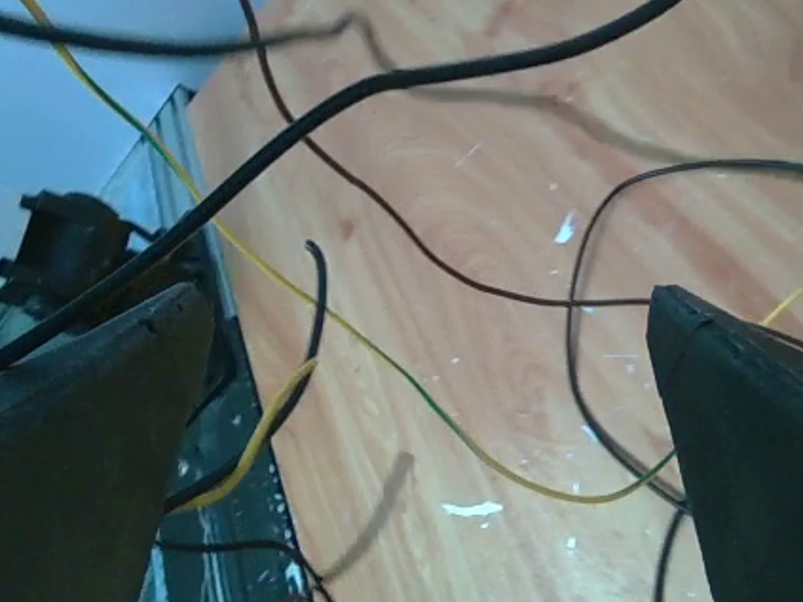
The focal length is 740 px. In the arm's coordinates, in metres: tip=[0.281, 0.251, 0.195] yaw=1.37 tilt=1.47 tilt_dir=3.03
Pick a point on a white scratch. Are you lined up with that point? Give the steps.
White scratch: at (488, 507)
Spot straight below the gripper: (749, 463)
Error right in the picture: about -0.120 m
Error up in the picture: about 0.000 m
Picture right, in the arm's axes = (cos(yaw), sin(yaw)) = (cos(1.37), sin(1.37)) = (0.199, 0.980)
Picture up, in the arm's axes = (-sin(yaw), cos(yaw)) = (-0.980, 0.199)
Move = error right * picture right + error up * picture up = -0.120 * (0.199, 0.980) + 0.000 * (-0.980, 0.199) = (-0.024, -0.118) m
Goal = tip + move = (0.281, 0.251) + (-0.024, -0.118) = (0.257, 0.133) m
Length of the move = sqrt((-0.024)^2 + (-0.118)^2) = 0.120 m
Lined up (within 0.02 m)? 0.120 >= 0.02, so no
